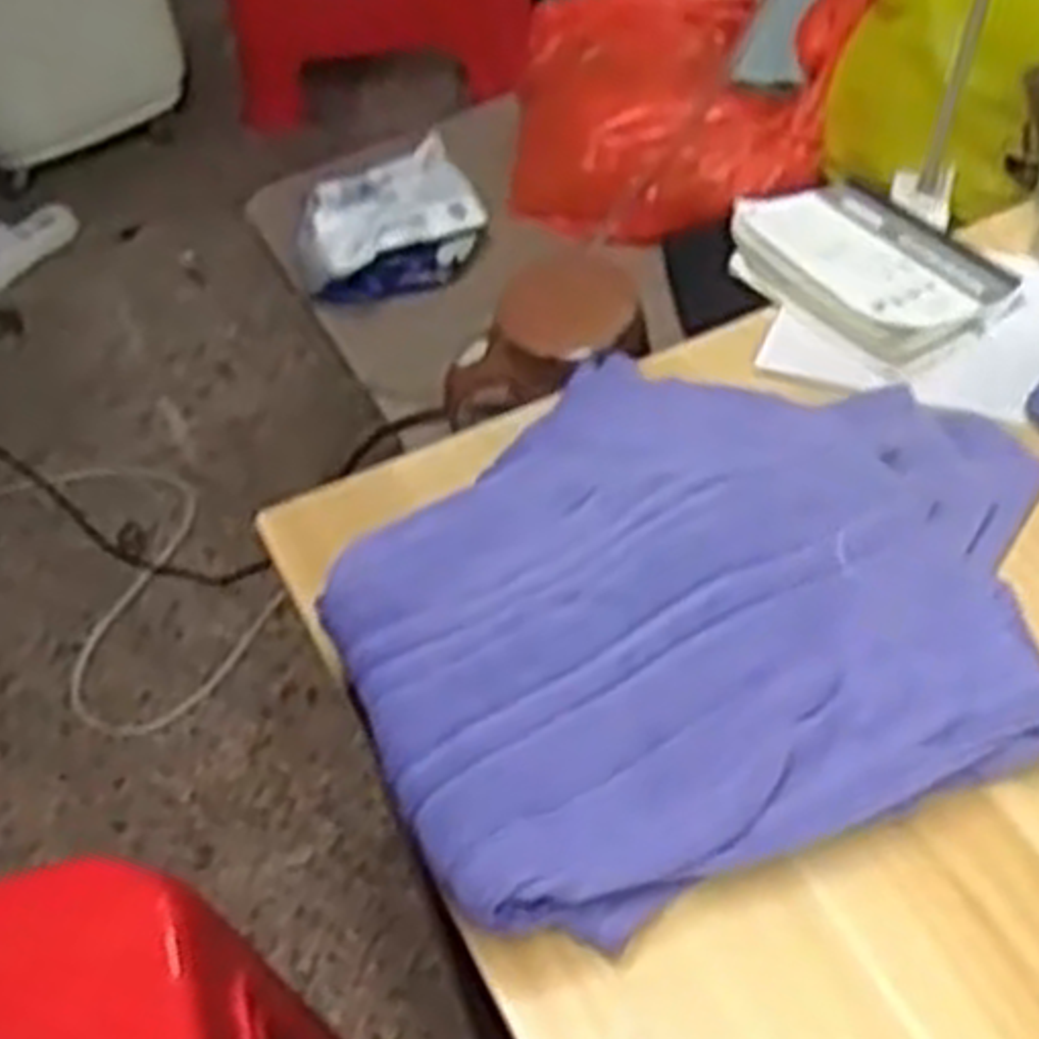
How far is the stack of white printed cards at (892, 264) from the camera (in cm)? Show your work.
Opposite edges: (741, 204), (978, 330)
Physical size ≈ 14.9 cm
Size in the image = √((978 − 741)² + (330 − 204)²) = 268 px
Focal length ≈ 1610 px
Depth = focal length × physical size ÷ size in the image = 1610 × 14.9 ÷ 268 = 89.5 cm
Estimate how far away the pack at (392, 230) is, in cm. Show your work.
Opposite edges: (299, 274), (482, 200)
Physical size ≈ 14.6 cm
Size in the image = √((482 − 299)² + (274 − 200)²) = 197 px
Depth = focal length × physical size ÷ size in the image = 1610 × 14.6 ÷ 197 = 119.3 cm
